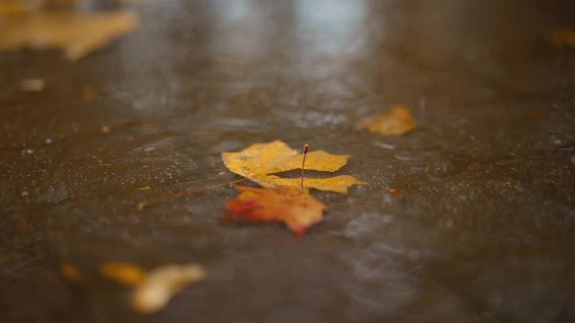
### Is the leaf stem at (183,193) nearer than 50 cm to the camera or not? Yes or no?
yes

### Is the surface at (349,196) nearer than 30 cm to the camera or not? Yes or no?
no

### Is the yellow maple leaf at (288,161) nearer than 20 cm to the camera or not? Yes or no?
no

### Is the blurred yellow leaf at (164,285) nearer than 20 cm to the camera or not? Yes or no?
no

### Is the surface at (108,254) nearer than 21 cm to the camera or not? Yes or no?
no

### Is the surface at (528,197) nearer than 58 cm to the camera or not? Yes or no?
yes

